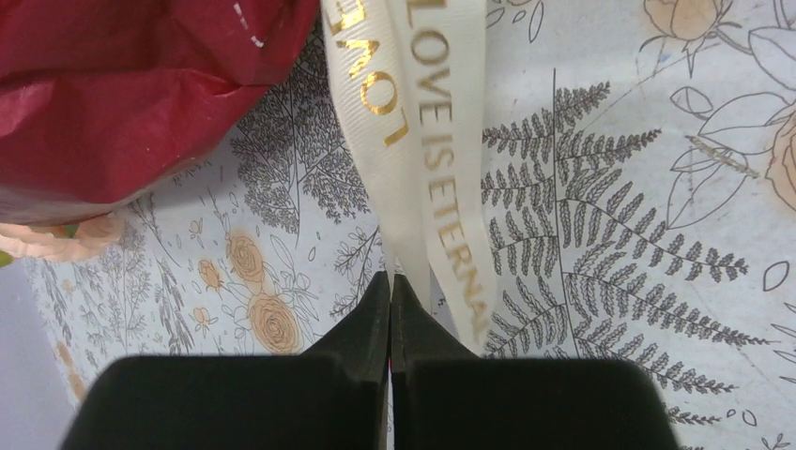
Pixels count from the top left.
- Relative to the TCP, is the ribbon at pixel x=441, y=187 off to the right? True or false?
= true
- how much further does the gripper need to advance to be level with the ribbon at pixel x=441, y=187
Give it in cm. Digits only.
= 0.6
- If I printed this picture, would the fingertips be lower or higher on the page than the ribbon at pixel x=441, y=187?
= lower
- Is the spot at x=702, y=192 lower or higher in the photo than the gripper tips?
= higher
